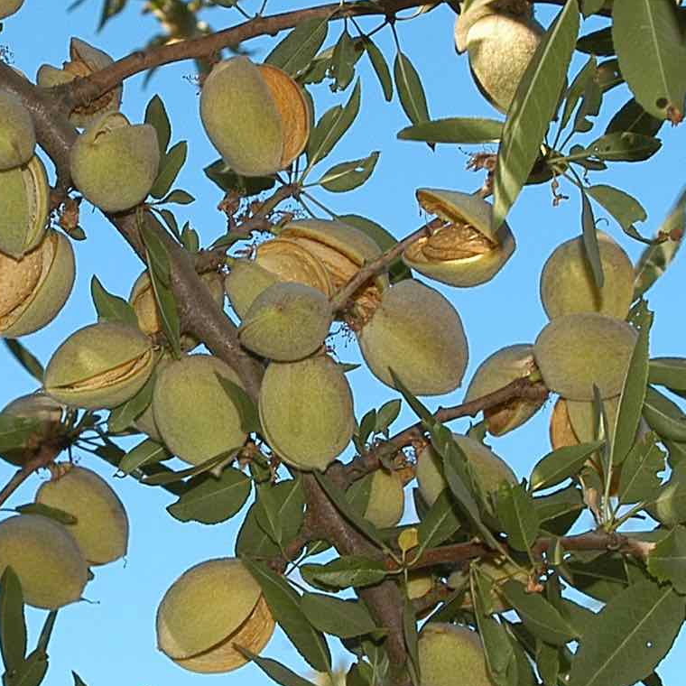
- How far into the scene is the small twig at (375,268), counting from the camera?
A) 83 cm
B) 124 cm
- A)
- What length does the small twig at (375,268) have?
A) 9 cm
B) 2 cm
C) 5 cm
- C)
